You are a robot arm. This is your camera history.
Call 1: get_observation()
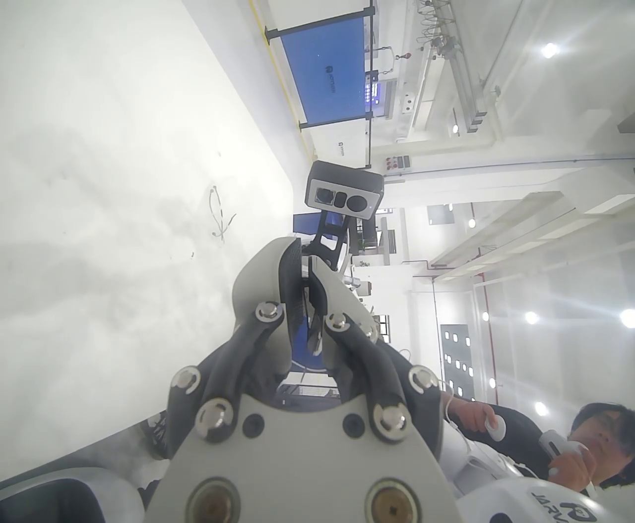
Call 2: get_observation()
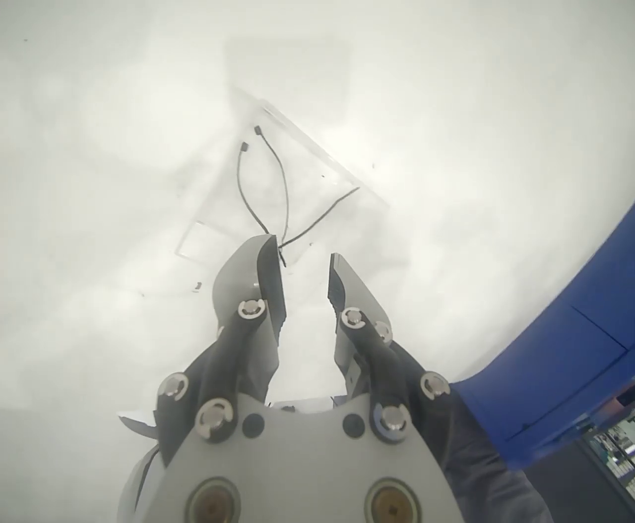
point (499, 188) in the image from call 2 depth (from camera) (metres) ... 0.21
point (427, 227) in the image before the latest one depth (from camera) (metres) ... 6.70
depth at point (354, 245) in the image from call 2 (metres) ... 0.21
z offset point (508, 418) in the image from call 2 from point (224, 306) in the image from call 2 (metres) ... 0.34
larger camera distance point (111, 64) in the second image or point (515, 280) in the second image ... point (515, 280) in the second image
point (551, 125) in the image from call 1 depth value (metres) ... 3.52
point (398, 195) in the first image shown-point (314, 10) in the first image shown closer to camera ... point (314, 10) in the first image shown
